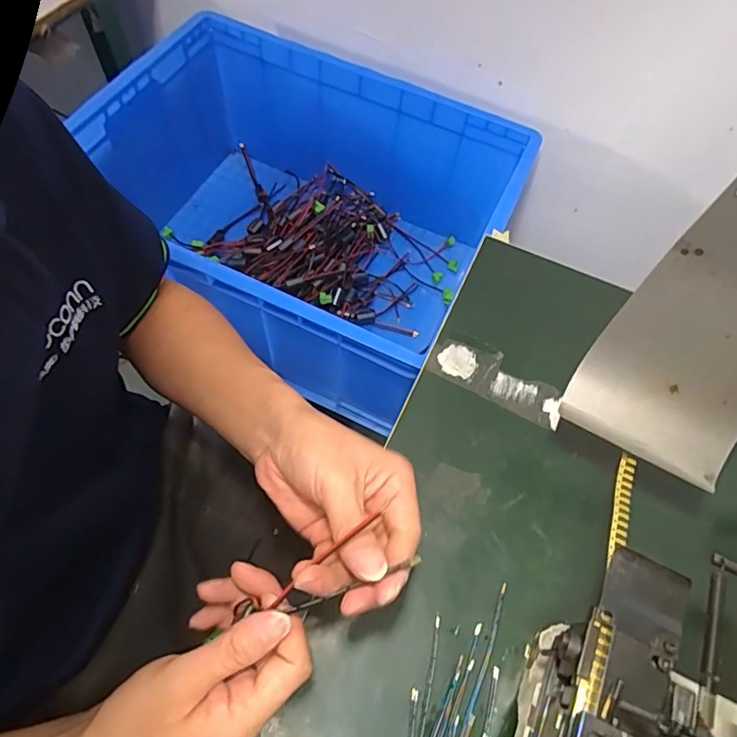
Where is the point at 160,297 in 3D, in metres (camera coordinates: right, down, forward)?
(-0.183, -0.062, 0.458)

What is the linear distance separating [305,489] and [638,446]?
236mm

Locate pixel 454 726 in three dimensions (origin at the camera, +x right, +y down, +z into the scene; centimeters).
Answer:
(5.8, 23.9, 34.6)

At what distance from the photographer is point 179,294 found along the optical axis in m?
0.462

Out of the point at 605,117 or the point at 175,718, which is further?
the point at 605,117

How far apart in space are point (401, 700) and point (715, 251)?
34.7 cm

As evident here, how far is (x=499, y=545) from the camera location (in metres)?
0.407

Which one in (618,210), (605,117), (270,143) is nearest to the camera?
(605,117)

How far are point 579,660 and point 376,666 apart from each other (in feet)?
0.453

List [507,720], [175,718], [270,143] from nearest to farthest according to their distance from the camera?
[175,718] < [507,720] < [270,143]

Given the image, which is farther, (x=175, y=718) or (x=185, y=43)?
(x=185, y=43)

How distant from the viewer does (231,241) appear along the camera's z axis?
2.732 ft

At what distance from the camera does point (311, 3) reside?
0.723 m

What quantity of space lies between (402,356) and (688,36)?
0.449m

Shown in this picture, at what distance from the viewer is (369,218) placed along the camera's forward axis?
866 millimetres

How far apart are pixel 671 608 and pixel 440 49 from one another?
2.307 feet

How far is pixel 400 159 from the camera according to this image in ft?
2.664

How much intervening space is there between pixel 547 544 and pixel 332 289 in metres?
0.503

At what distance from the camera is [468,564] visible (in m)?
0.397

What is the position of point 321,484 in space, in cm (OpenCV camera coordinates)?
(-2.9, 7.1, 32.1)

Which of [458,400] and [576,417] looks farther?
[458,400]

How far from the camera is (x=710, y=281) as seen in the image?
0.312 metres

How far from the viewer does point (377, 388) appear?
56.7 cm
